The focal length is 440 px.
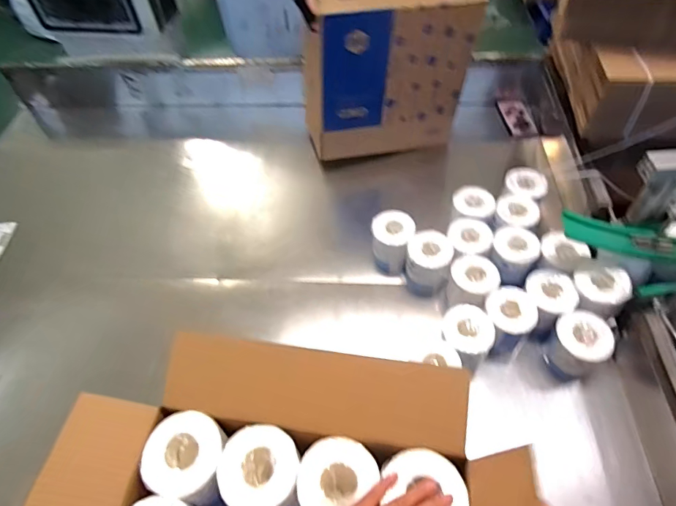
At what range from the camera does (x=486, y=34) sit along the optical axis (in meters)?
2.07

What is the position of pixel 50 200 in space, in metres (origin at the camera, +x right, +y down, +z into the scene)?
(-0.948, -0.172, 1.447)

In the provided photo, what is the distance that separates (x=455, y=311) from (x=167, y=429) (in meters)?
0.56

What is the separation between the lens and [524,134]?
1.40m

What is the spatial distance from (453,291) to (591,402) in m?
0.35

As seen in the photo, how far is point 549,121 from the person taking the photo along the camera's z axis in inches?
54.58

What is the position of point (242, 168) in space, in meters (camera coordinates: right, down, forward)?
(-0.347, -0.307, 1.595)

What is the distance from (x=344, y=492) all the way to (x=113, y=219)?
137.2cm

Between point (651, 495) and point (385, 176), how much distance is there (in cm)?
98.9

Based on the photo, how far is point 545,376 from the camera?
3.054ft

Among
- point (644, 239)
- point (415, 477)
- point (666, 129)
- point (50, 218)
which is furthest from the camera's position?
point (50, 218)

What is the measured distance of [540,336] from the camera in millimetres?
963

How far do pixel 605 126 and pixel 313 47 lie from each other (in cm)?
72.4

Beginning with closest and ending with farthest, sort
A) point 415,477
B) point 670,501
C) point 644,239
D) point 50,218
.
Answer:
point 415,477 < point 670,501 < point 644,239 < point 50,218

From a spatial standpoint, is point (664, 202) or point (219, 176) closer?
point (664, 202)

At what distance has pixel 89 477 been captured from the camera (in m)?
0.52

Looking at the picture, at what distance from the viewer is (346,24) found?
101.5 cm

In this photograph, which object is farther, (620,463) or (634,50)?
(634,50)

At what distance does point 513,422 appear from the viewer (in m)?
0.89

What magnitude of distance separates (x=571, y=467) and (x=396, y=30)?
100.7 cm

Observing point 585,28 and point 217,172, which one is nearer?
point 585,28

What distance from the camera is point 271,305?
106.1 cm

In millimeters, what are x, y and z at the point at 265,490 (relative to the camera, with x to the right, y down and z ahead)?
(-86, 284, 527)
